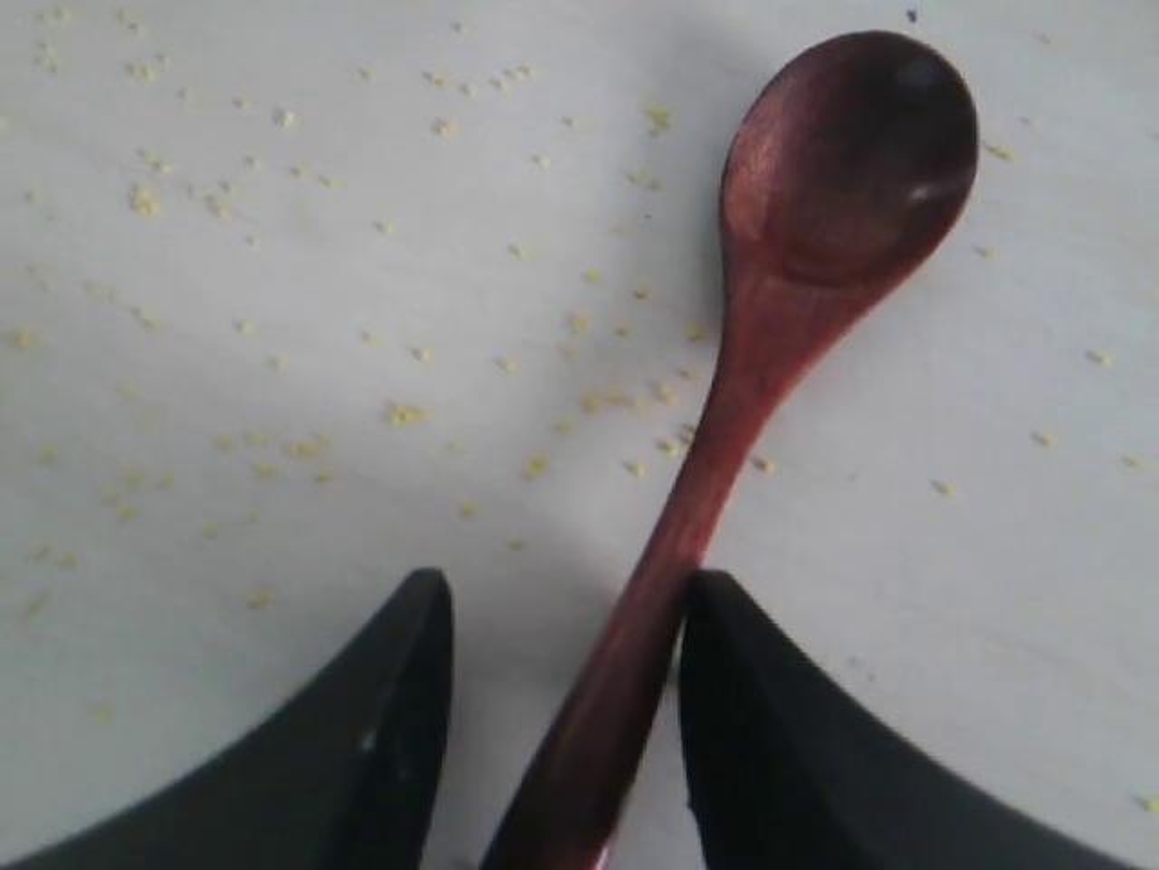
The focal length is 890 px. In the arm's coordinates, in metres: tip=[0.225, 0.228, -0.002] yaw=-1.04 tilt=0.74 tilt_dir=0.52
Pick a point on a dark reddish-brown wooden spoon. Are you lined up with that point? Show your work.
Dark reddish-brown wooden spoon: at (852, 164)
Where the gripper would land, going straight down: (569, 648)
Offset right in the picture ≈ 0.048 m
Offset up in the picture ≈ 0.082 m
Picture right, in the arm's axes = (cos(yaw), sin(yaw)) = (cos(-1.04), sin(-1.04)) = (0.506, -0.862)
Picture up, in the arm's axes = (-sin(yaw), cos(yaw)) = (0.862, 0.506)
Move = offset right × picture right + offset up × picture up = 0.048 × (0.506, -0.862) + 0.082 × (0.862, 0.506) = (0.095, 0.000) m
New position = tip + move = (0.225, 0.228) + (0.095, 0.000) = (0.320, 0.228) m
Length of the move = √(0.095² + 0.000²) = 0.095 m
Lined up (within 0.02 m)? 0.095 ≥ 0.02, so no
